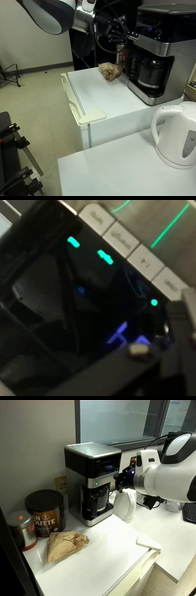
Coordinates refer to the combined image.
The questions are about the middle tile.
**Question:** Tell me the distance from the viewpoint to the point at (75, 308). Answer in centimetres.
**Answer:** 22.0 cm.

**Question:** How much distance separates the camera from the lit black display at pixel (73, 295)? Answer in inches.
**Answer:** 8.6 in.

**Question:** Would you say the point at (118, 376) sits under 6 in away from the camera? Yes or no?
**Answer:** Yes.

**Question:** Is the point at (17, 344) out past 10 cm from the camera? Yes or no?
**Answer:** Yes.

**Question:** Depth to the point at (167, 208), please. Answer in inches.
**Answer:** 8.4 in.

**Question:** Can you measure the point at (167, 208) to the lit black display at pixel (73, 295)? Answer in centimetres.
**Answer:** 6.4 cm.

